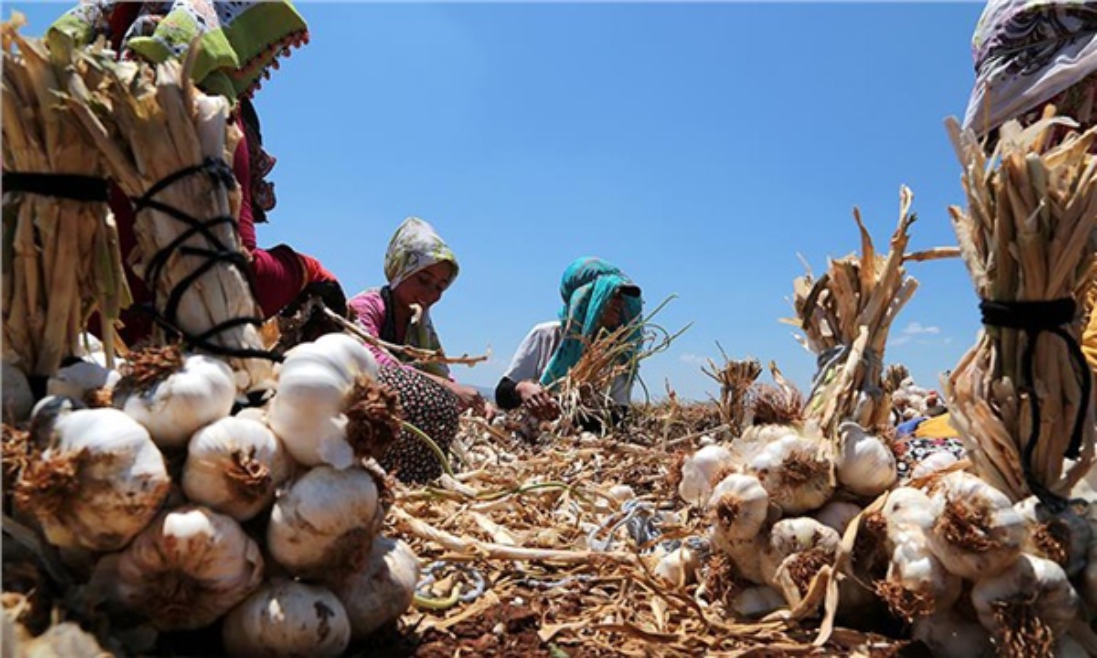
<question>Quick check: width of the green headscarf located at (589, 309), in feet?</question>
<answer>1.1 feet</answer>
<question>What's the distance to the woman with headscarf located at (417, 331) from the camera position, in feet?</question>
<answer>10.1 feet</answer>
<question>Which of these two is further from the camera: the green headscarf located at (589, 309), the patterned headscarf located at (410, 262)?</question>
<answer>the green headscarf</answer>
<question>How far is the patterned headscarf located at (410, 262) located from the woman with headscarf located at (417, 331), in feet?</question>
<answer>0.6 feet</answer>
